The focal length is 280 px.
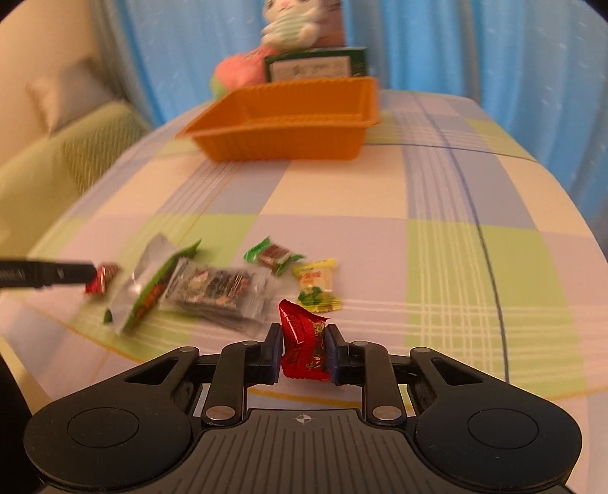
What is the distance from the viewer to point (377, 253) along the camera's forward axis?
230mm

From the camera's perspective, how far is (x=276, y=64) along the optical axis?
46.5cm

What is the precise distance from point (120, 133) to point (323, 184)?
4.124 ft

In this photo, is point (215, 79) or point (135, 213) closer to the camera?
point (135, 213)

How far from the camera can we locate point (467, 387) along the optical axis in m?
0.061

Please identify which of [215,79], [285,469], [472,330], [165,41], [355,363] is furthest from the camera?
[165,41]

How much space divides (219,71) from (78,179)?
0.944 m

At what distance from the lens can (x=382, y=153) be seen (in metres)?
0.356

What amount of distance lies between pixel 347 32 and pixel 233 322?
79.6 centimetres

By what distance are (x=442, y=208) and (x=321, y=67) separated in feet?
1.277

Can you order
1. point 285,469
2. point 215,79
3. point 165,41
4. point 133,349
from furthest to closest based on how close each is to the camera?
point 165,41 → point 215,79 → point 133,349 → point 285,469

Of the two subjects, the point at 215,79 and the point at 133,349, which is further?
the point at 215,79

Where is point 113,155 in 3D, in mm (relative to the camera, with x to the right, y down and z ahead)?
(-869, -492, 1029)

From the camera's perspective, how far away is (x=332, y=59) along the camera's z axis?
1.446ft

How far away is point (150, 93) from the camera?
1.158 metres

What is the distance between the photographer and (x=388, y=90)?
62.6 cm

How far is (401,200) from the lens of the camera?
0.911 feet

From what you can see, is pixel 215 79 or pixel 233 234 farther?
pixel 215 79

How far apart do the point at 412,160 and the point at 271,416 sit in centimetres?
35.9

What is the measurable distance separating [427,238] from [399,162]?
14.7cm

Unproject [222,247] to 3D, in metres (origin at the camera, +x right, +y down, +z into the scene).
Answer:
(-0.075, -0.014, 0.261)

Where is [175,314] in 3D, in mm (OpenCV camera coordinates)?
(-101, 41, 208)

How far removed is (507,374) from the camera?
139mm
